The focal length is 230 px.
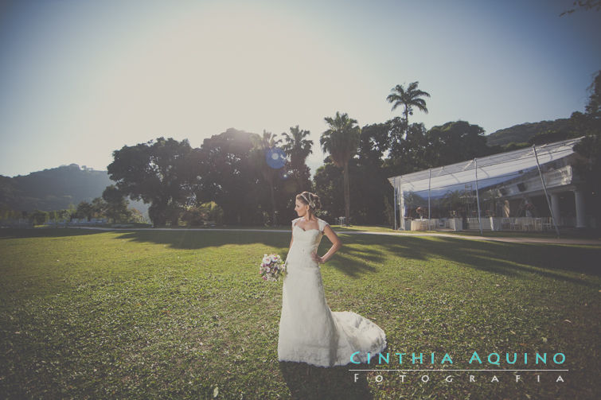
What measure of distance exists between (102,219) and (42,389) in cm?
6350

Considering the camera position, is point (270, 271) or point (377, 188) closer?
point (270, 271)

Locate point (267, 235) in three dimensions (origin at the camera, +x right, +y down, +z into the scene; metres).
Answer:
(-2.58, 2.84, 18.12)

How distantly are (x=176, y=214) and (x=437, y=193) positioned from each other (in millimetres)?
35708

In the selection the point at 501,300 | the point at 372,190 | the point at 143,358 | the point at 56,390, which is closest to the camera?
the point at 56,390

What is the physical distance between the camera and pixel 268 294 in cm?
575

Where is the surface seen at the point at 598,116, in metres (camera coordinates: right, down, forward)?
(14.12, -3.96, 10.86)

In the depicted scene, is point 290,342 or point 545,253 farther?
point 545,253

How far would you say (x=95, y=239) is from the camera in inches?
690

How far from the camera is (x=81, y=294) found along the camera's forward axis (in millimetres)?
5789

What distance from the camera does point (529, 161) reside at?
15969mm

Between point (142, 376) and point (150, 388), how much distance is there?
0.32 m

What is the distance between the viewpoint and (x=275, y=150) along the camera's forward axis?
3153 cm

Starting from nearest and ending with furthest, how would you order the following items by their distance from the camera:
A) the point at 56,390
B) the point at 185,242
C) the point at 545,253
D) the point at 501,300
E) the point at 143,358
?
the point at 56,390 → the point at 143,358 → the point at 501,300 → the point at 545,253 → the point at 185,242

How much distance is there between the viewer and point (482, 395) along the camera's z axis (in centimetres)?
259

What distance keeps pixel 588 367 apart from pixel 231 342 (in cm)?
483

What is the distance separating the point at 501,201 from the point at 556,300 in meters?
24.5

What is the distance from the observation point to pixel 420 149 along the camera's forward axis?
37250 mm

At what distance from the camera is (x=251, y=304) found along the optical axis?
518cm

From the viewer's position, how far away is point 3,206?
152 ft

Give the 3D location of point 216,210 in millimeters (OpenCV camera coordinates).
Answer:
(-12473, 1530, 33844)

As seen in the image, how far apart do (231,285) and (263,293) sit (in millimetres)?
1132

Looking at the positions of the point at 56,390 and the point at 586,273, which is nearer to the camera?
the point at 56,390
